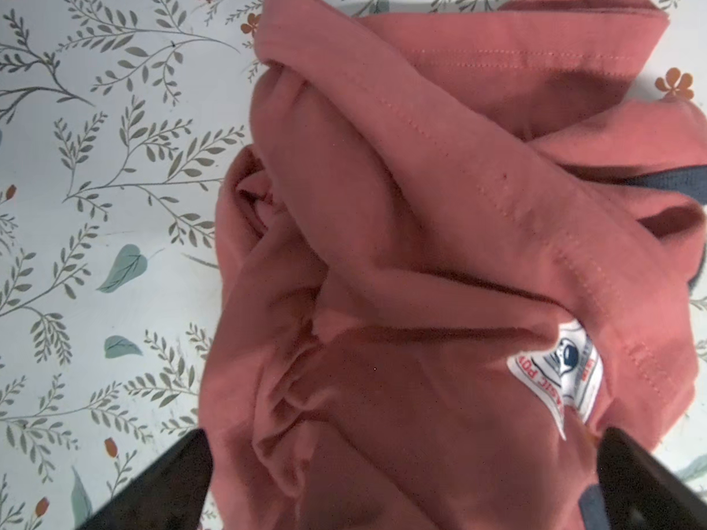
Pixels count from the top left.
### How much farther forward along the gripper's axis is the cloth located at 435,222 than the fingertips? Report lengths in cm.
roughly 4.6 cm

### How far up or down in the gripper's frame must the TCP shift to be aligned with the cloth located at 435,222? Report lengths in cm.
up 3.6 cm

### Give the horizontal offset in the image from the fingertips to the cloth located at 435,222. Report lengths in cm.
right 1.1 cm

